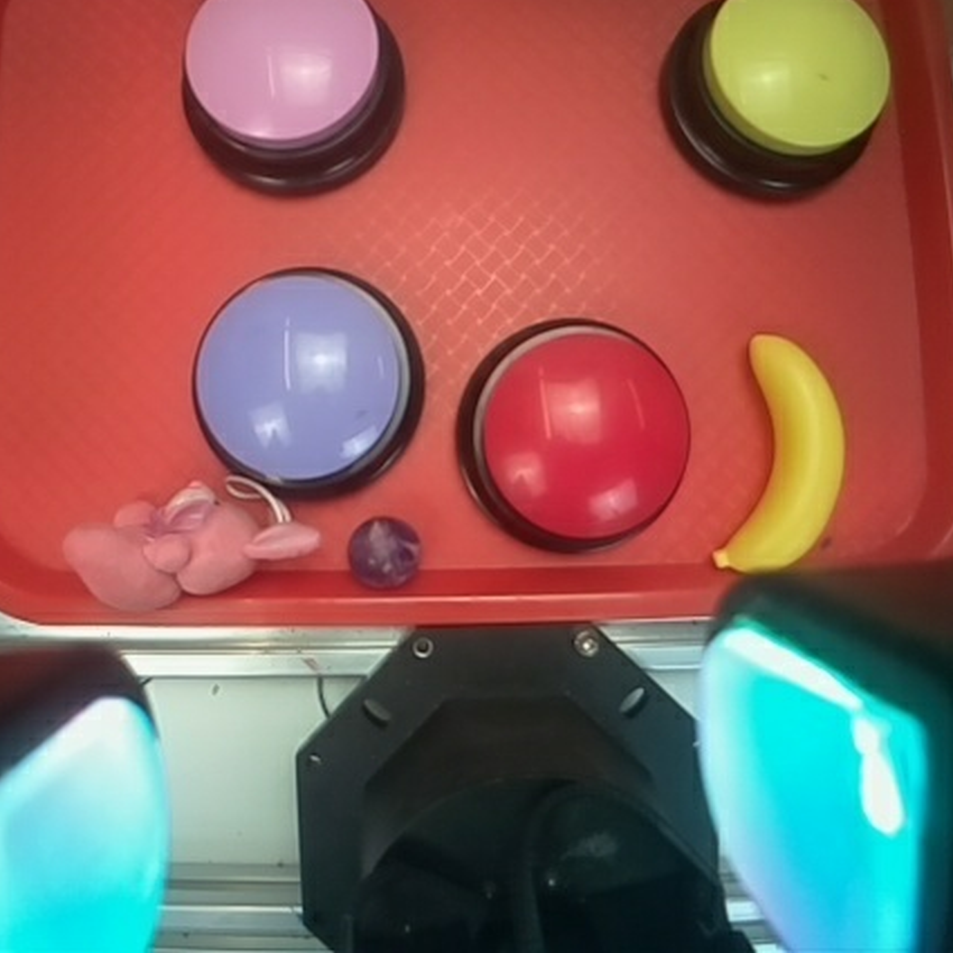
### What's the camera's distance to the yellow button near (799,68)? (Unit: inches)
I'd say 10.3 in.

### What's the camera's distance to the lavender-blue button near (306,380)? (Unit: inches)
I'd say 10.0 in.

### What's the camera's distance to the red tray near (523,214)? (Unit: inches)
I'd say 11.6 in.

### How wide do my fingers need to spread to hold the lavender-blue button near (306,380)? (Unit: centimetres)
Around 8.0 cm across.

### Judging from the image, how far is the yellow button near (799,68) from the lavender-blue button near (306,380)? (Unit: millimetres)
About 211 mm, straight-line.

